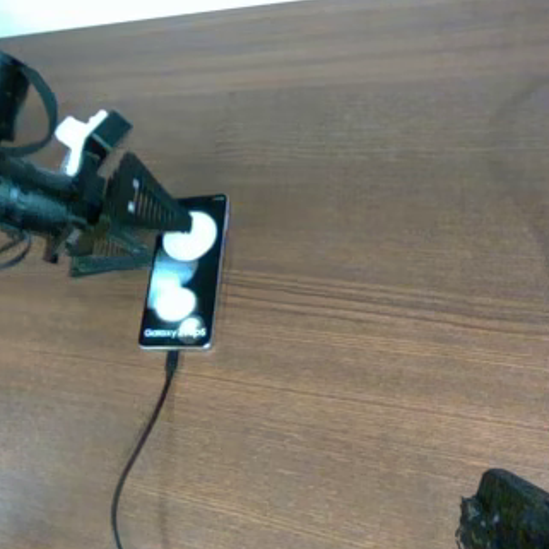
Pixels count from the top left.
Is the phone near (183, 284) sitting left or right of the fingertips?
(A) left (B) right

(A)

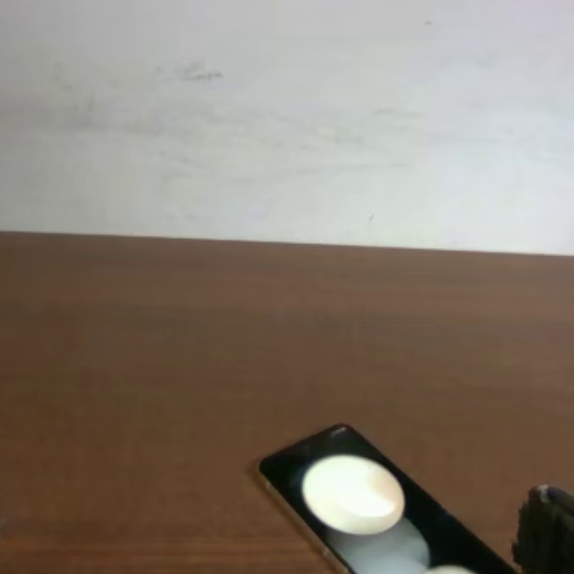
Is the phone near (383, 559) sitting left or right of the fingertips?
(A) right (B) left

(A)

